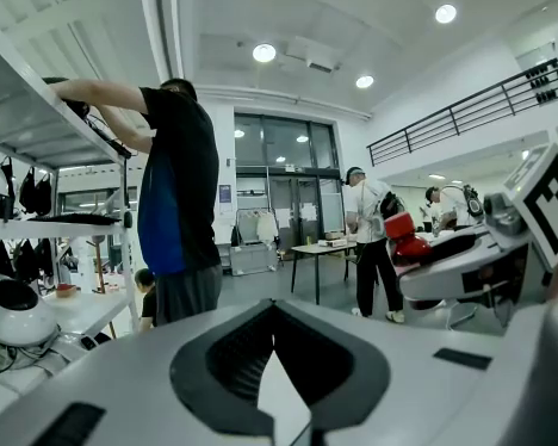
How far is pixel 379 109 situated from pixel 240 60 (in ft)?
16.34

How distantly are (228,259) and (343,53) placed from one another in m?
6.19

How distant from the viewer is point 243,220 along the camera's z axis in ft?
15.00

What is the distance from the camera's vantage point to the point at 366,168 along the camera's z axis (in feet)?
19.25

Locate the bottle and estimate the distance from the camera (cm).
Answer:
(402, 233), 16.7 cm

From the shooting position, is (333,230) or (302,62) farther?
(333,230)

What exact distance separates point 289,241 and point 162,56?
4660 mm

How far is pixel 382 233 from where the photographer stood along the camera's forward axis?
1651mm

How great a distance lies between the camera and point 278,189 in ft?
16.66

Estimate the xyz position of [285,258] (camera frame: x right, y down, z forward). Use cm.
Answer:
(18.0, 96.1, 488.4)

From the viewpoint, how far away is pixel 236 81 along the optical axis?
4.17 meters

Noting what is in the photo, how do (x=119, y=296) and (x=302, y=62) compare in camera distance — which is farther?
(x=302, y=62)

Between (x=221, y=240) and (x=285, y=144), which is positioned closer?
(x=221, y=240)

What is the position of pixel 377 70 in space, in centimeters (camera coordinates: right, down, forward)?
(297.3, -441.8, 394.0)

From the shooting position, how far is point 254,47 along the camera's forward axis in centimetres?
334.2

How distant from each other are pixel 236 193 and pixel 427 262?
4689 mm

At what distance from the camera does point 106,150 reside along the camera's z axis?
0.67 m

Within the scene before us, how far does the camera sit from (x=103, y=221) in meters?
0.65
